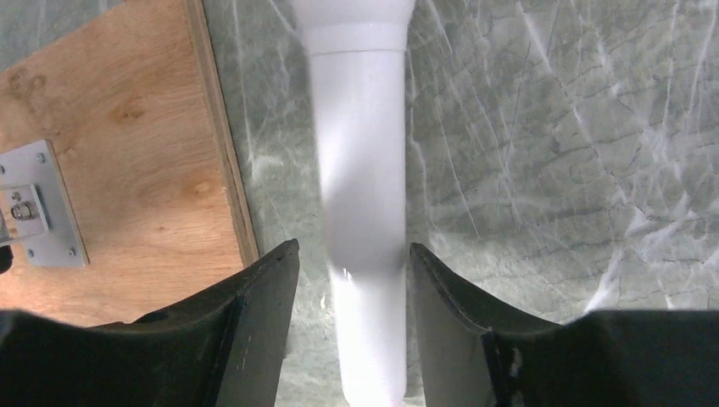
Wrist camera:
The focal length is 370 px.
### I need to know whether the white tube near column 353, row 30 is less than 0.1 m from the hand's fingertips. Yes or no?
yes

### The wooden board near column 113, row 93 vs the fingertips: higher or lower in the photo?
higher

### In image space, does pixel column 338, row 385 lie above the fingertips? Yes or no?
no

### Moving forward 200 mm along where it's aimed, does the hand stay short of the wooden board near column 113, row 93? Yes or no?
no

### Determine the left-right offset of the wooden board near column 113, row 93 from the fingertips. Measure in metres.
left 0.150 m

